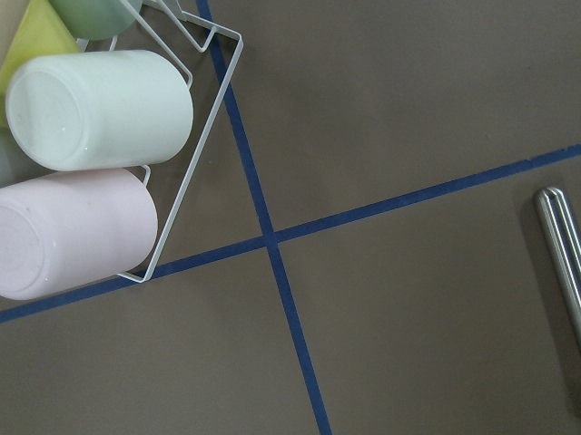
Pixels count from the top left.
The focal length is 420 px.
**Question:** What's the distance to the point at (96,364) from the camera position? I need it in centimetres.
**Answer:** About 36.7 centimetres.

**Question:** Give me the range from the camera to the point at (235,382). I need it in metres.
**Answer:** 0.366 metres from the camera.

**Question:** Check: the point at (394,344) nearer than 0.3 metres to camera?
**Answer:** No

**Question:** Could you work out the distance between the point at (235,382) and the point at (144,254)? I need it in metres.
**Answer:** Estimated: 0.157 metres.

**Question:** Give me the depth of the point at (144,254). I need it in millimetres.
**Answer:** 276 millimetres, roughly.

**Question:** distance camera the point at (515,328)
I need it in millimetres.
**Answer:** Looks like 364 millimetres.

